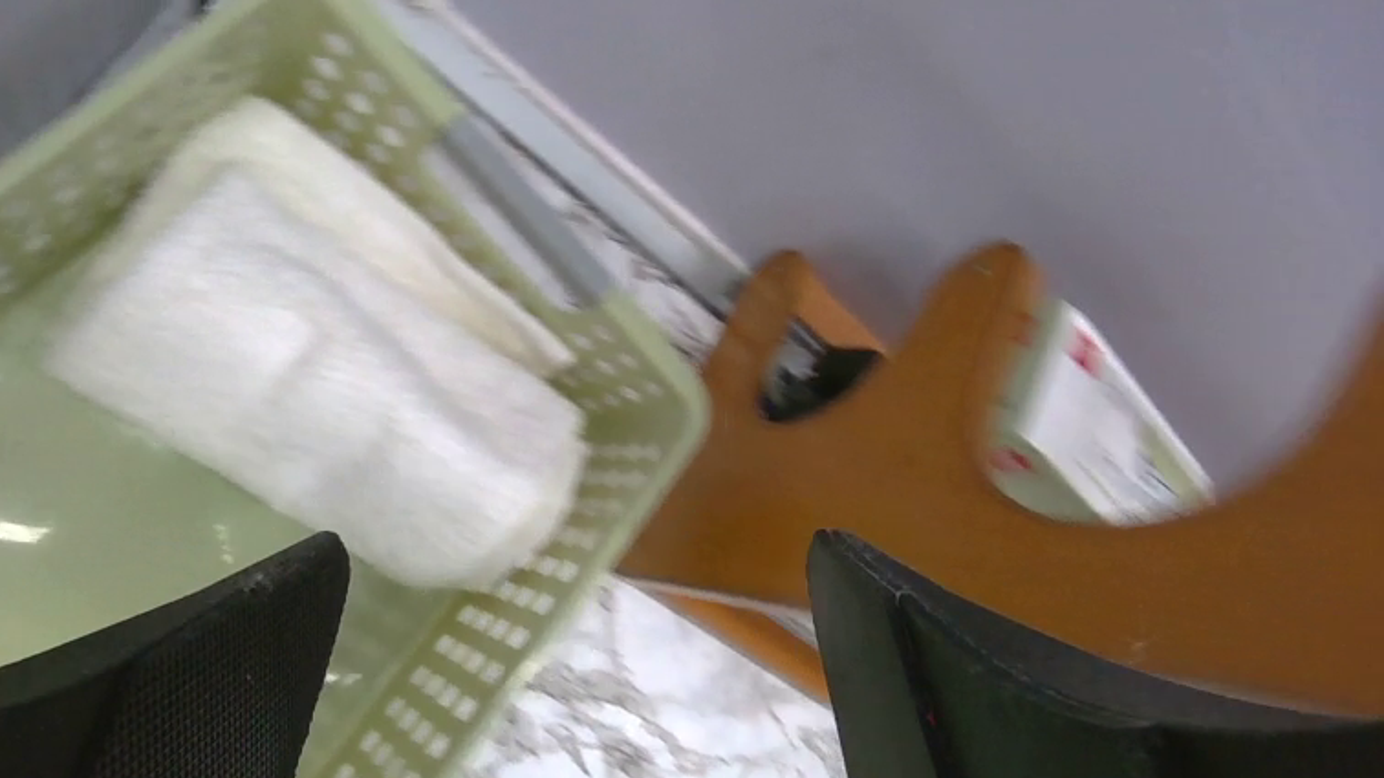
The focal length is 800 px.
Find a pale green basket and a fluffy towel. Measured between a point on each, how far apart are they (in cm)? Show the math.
Pale green basket: at (28, 526), depth ≈ 26.5 cm
Fluffy towel: at (249, 343), depth ≈ 24.6 cm
Offset in the image plane ≈ 10.3 cm
Depth offset = 26.5 − 24.6 = 1.9 cm
Total distance = √(offset in the image plane² + depth offset²) = √(10.3² + 1.9²) = 10.5 cm
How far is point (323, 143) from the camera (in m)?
0.282
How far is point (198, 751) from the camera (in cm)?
9.4
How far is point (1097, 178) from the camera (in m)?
0.283
